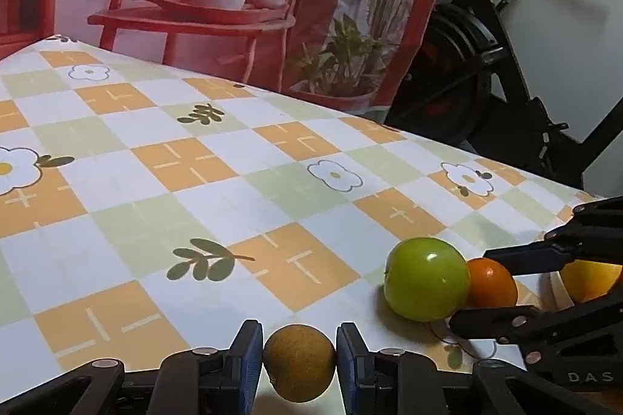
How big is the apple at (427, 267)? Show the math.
True size ≈ 4.3 cm
Endpoints: (424, 322), (429, 237)
Size in the image = √((429 - 424)² + (322 - 237)²) = 85 px
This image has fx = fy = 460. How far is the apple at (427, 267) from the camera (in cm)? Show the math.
Depth = focal length × true size / size in the image = 460 × 4.3 / 85 = 23.3 cm
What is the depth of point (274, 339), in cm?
14.8
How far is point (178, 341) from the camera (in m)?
0.190
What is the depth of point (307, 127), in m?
0.397
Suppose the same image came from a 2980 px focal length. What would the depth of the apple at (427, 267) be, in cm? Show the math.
Depth = focal length × true size / size in the image = 2980 × 4.3 / 85 = 150.8 cm
